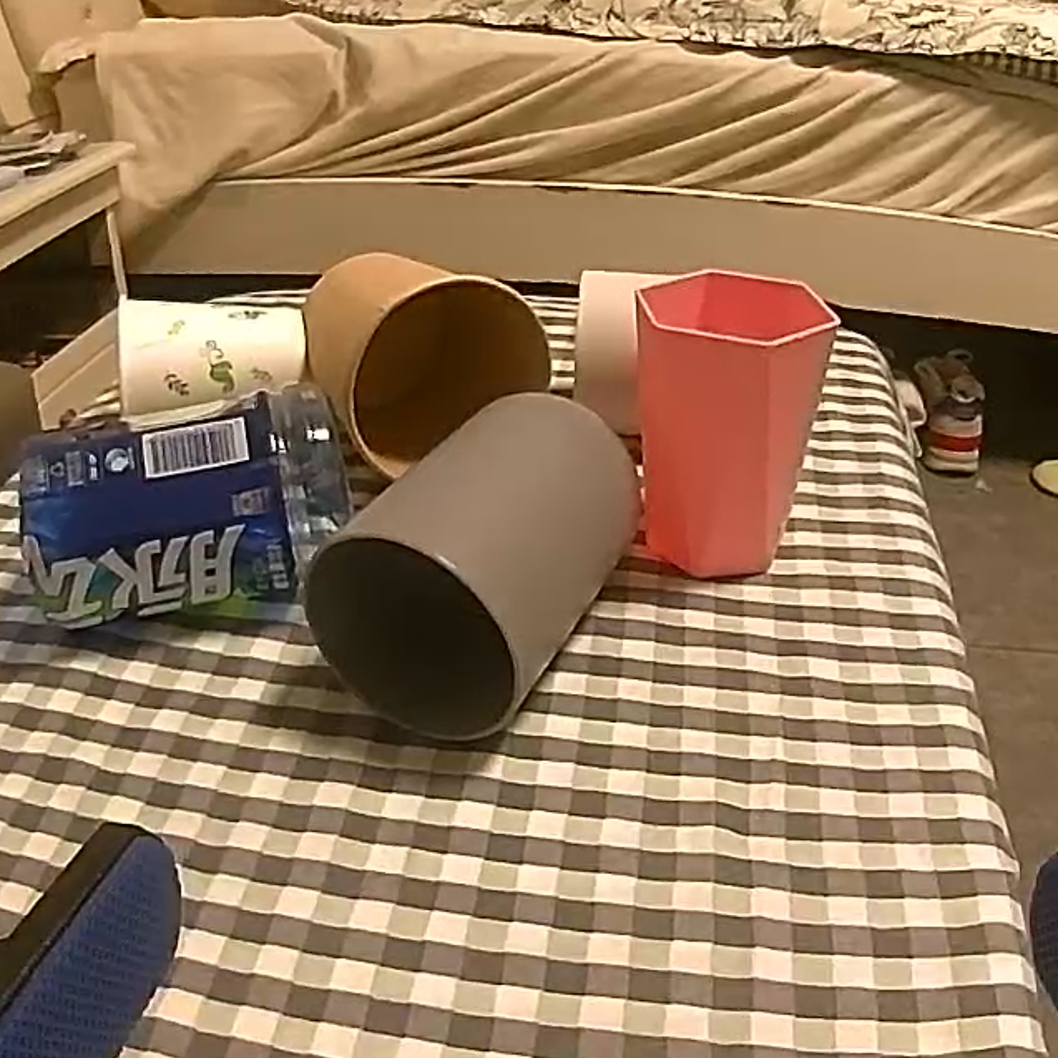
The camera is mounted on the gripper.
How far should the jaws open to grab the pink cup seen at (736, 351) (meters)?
Around 0.057 m
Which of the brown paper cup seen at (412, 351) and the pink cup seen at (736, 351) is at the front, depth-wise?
The pink cup
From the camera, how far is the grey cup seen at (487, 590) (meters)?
Around 0.260 m
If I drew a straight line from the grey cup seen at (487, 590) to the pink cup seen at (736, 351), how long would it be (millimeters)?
Around 112 mm
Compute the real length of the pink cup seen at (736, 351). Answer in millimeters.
Around 108 mm
